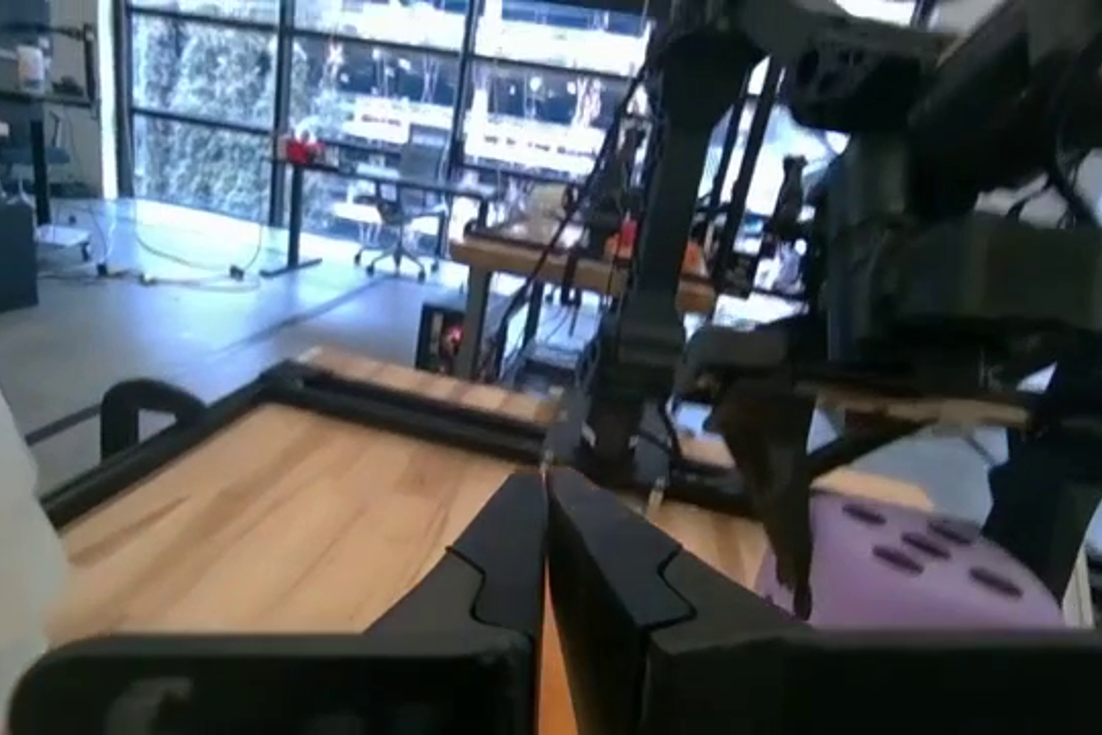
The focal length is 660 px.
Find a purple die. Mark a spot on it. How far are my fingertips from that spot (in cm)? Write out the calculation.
Where the fingertips would meet: pixel (551, 490), depth ≈ 11.0 cm
Purple die: pixel (909, 570), depth ≈ 23.1 cm
Forward = object depth − fingertip depth = 23.1 − 11.0 = 12.1 cm
Right of the fingertips ≈ 13.8 cm
Down from the fingertips ≈ 5.0 cm
Total distance = √(forward² + right² + down²) = √(12.1² + 13.8² + 5.0²) = 19.0 cm
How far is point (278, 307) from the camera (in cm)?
383.5
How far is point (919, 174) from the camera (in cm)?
27.4
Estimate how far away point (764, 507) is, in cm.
26.1
